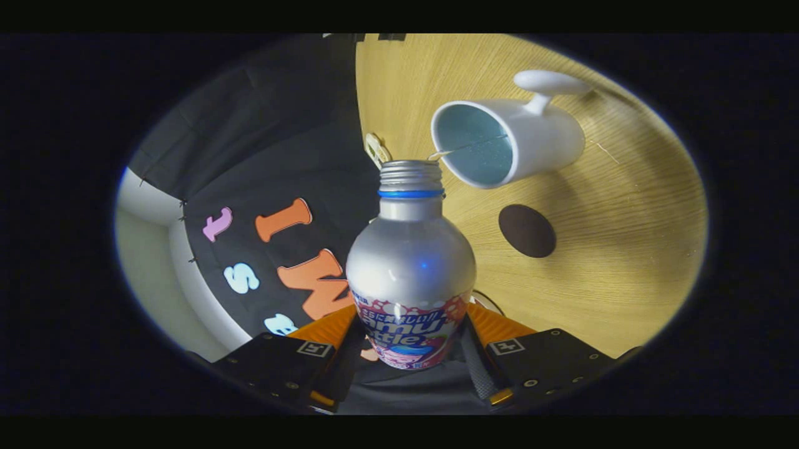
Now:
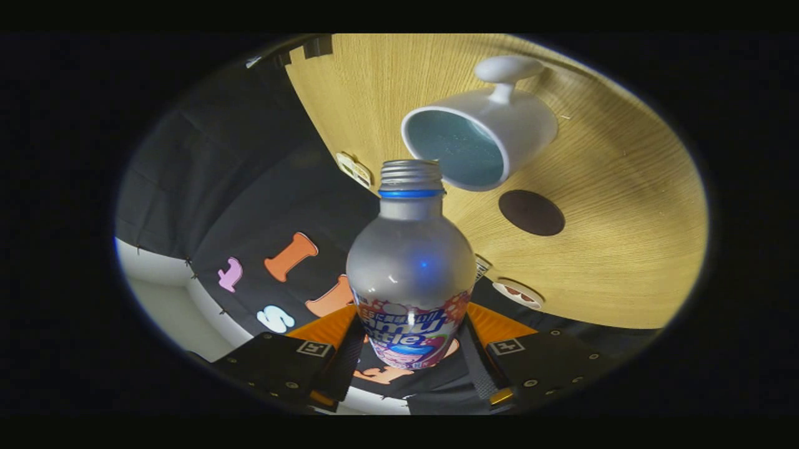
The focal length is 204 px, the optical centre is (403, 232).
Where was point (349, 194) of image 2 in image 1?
[362, 174]
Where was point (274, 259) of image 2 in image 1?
[266, 218]
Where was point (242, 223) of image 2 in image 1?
[251, 174]
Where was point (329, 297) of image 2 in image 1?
[303, 268]
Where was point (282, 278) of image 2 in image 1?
[266, 238]
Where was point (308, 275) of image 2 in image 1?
[292, 241]
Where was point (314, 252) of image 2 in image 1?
[308, 220]
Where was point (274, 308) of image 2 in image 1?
[244, 267]
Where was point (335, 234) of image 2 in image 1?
[334, 208]
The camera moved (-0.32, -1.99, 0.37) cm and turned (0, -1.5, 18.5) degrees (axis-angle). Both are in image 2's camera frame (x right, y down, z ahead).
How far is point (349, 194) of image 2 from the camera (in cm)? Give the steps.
Match in image 1: (362, 174)
Lens distortion: too large to triangulate
Depth ≈ 65.6 cm
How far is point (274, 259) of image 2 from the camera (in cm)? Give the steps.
Match in image 1: (266, 218)
Lens distortion: too large to triangulate
Depth ≈ 59.8 cm
